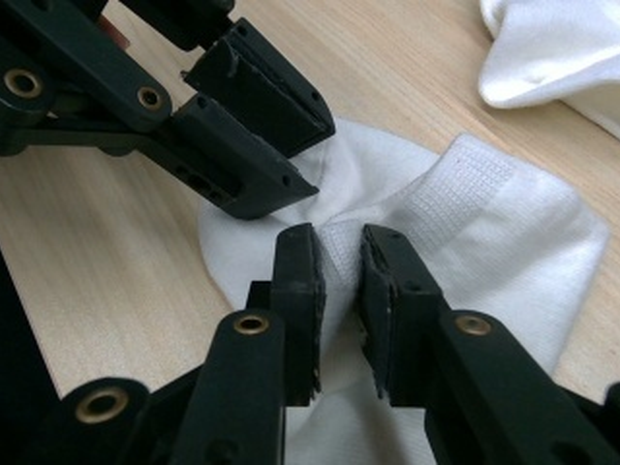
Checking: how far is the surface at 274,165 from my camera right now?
103 mm

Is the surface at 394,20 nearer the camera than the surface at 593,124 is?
no

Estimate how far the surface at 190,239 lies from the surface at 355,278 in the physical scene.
61 mm

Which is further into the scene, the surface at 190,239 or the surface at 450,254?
the surface at 190,239

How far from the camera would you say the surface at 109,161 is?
142 mm

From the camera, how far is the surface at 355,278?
86 mm

